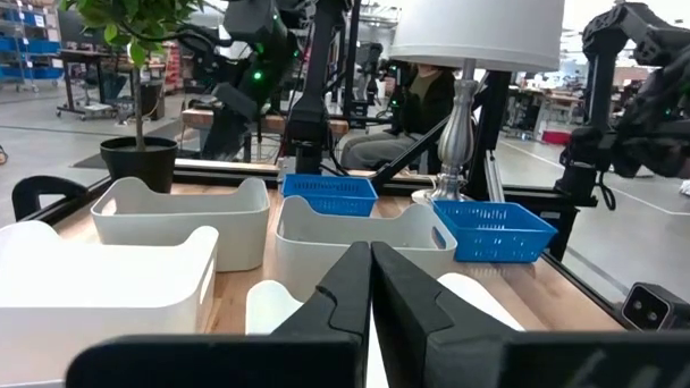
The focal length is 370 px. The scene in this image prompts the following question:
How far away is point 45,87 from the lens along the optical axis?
15.970ft

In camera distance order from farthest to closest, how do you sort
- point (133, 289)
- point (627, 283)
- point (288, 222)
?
point (627, 283)
point (288, 222)
point (133, 289)

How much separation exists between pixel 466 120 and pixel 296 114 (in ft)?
1.039

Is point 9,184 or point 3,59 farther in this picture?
point 3,59

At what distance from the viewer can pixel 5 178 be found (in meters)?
2.894

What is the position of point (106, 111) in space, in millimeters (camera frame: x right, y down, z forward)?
(-3374, -1162, 5107)

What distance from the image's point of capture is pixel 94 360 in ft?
0.110

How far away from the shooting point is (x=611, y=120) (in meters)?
0.779

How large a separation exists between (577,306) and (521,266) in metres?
0.099

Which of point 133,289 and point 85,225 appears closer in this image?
point 133,289

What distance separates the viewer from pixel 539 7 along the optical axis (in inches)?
18.63

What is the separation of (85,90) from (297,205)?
5805 mm

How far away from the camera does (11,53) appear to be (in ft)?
14.880

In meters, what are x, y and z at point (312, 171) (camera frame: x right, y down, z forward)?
(-0.066, -0.045, 0.751)

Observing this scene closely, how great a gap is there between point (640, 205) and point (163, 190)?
167.84 inches

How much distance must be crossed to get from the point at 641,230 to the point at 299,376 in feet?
12.155

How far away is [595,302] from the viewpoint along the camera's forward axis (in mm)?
460

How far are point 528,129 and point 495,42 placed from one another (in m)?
4.557

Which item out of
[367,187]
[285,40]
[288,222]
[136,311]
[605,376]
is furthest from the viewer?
[367,187]

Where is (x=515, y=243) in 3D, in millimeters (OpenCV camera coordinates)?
(245, 71, 528)

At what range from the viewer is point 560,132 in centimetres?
426.8

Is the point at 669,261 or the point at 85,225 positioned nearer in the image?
the point at 85,225

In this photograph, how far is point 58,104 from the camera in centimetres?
504.6
